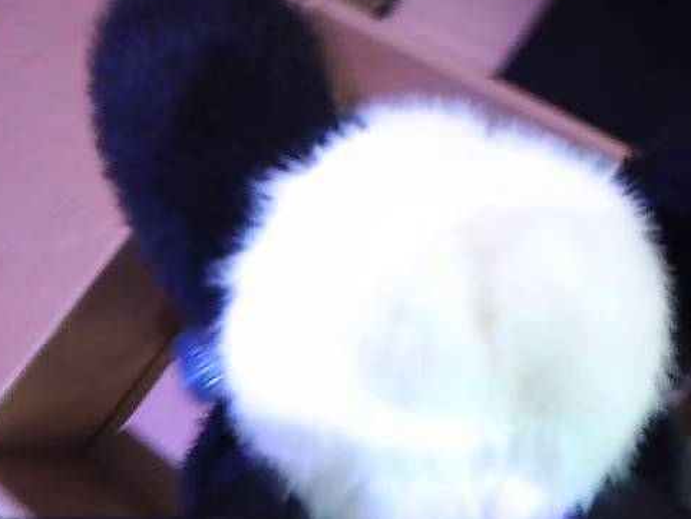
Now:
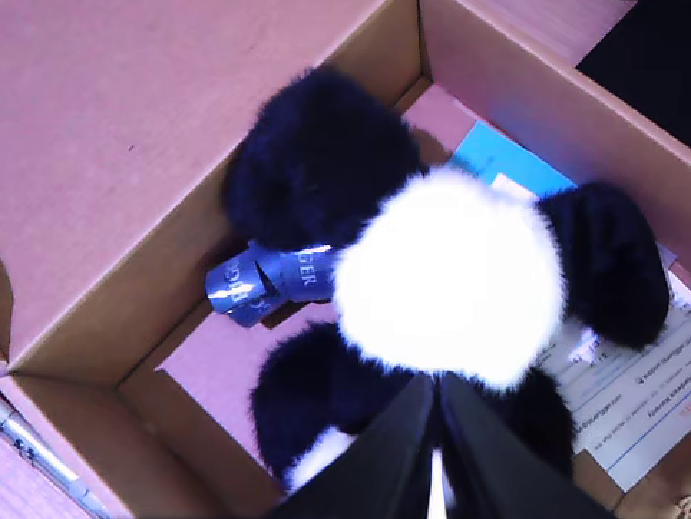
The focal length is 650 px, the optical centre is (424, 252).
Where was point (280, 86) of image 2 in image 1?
hidden
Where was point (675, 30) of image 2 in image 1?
[592, 15]
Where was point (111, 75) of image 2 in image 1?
[33, 146]
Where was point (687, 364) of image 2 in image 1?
hidden
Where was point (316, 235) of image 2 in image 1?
moved
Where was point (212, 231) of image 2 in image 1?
[152, 285]
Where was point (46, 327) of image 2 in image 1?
out of view
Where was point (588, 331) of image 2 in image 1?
hidden
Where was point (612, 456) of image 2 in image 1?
hidden
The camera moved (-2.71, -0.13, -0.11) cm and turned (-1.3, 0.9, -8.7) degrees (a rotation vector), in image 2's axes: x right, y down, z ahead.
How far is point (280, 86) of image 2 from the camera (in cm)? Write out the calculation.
In image 1: hidden, so can't triangulate
Depth ≈ 23.4 cm
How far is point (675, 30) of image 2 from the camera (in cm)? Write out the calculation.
In image 1: (592, 15)
Lens distortion: small
With the camera's turn undone = (592, 15) rotated by (1.3, -0.9, 8.7) degrees = (618, 27)
Disparity in x = 618 - 675 = -57 px
Pixels from centre = 618 - 424 = 194 px
Depth = (focal length * move right - pixels from centre * move ahead) / disparity = (650 * (-2.71) - 194 * (-0.11)) / (-57) = (-1761.5 - (-21.34)) / (-57) = -1740.16 / (-57) = 30.5 cm
